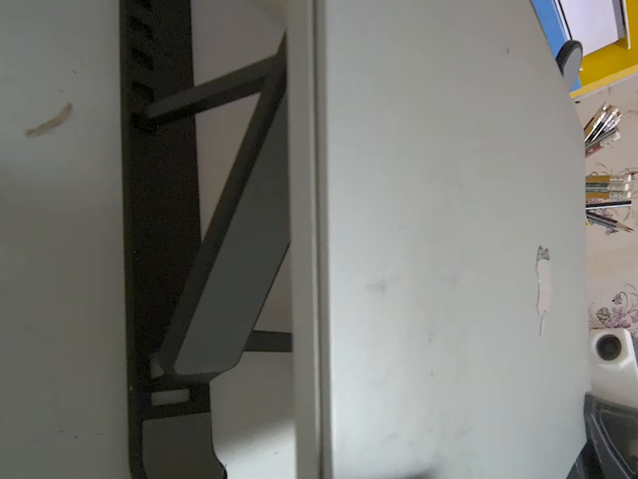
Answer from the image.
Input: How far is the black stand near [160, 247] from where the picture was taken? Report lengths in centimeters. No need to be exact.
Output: I'd say 19cm.
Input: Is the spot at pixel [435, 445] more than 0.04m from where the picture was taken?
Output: yes
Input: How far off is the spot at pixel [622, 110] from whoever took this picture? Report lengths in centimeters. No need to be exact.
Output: About 71cm from the camera.
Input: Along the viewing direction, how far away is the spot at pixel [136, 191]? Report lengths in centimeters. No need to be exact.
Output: Its depth is about 19cm.
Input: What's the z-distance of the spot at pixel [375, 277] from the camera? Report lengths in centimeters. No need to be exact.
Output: The camera is 8cm from the spot at pixel [375, 277].
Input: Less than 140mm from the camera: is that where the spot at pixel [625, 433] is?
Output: no
